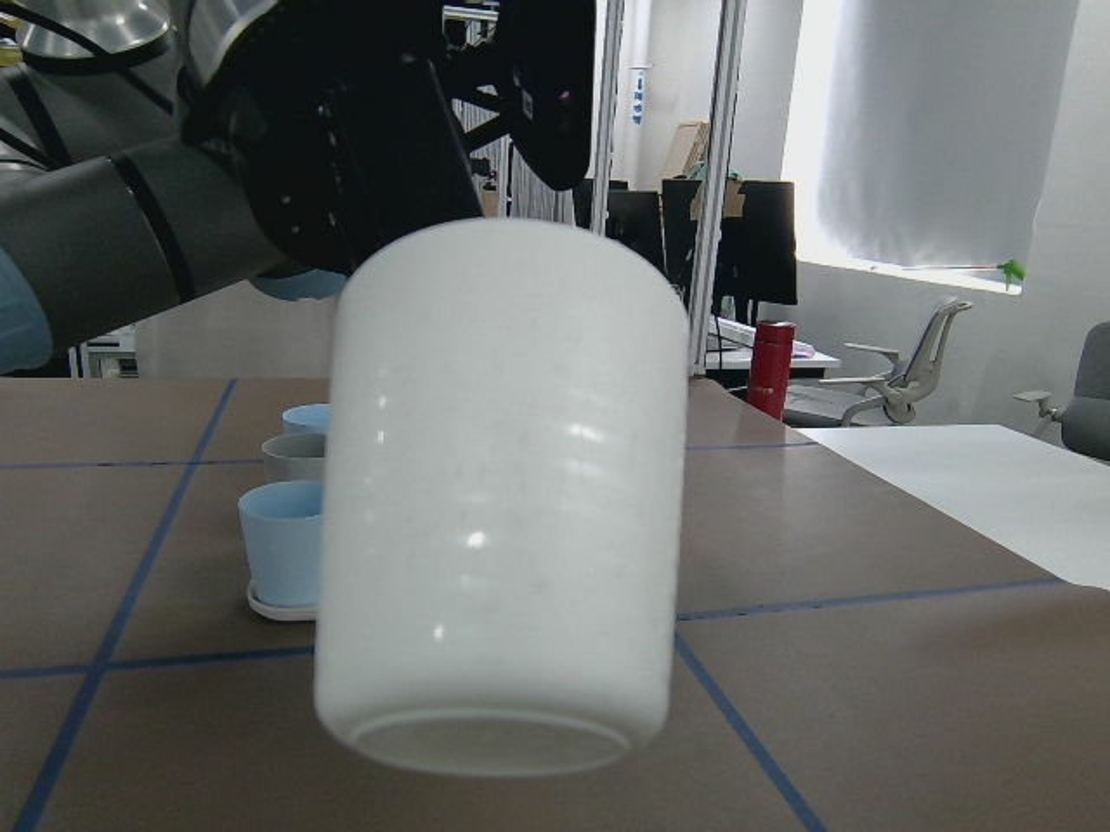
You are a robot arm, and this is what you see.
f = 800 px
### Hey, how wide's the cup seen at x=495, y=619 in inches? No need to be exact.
3 in

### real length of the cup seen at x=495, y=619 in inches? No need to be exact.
5 in

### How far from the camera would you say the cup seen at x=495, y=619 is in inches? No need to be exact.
6 in

